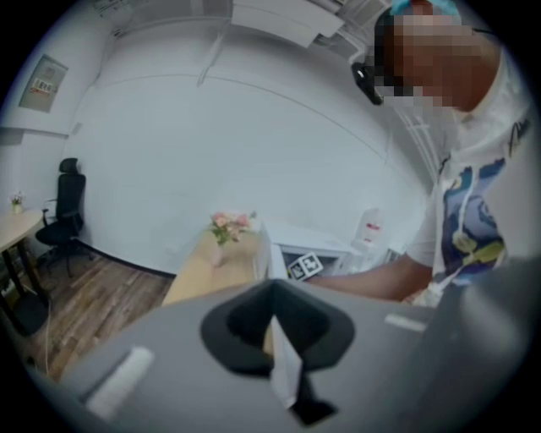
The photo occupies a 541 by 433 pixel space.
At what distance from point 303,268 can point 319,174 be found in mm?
1163

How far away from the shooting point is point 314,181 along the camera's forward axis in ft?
4.180

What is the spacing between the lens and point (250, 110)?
0.949 metres

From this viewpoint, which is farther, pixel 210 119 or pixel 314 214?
pixel 314 214

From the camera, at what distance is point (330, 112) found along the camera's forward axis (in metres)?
1.129

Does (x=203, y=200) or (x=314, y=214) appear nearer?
(x=203, y=200)

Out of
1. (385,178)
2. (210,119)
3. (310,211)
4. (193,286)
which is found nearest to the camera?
(193,286)

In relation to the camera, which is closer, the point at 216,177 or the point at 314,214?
the point at 216,177

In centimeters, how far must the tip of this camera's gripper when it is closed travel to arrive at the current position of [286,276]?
16.1

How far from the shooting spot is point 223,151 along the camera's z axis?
98.6 cm

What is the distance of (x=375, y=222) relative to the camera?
145.0cm

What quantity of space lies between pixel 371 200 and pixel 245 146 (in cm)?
182.8

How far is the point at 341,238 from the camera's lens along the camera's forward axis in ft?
5.188

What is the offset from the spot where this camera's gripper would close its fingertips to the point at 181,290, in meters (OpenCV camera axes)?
(-0.337, 0.217, 0.261)

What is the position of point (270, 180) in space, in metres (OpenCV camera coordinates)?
(-0.005, -0.335, 1.154)

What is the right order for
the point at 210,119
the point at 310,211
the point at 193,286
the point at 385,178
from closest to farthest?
1. the point at 193,286
2. the point at 210,119
3. the point at 310,211
4. the point at 385,178

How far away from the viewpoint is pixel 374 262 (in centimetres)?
200.4

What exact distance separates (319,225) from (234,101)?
154.8 centimetres

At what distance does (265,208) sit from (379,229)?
1576mm

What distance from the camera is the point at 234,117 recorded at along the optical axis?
932mm

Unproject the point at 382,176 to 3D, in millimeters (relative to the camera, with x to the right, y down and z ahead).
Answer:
(1726, -629, 1564)

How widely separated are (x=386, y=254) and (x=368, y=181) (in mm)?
1762

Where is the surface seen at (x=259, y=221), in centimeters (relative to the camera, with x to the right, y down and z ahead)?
(-11.9, 5.1, 122.2)

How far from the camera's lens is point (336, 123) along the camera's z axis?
3.872 ft

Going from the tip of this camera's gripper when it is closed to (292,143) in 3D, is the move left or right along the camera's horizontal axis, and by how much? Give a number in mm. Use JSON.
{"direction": "right", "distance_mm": 190}

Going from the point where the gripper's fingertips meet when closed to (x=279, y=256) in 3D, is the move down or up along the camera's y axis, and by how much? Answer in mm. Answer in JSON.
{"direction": "down", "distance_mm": 54}

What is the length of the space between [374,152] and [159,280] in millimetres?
3187
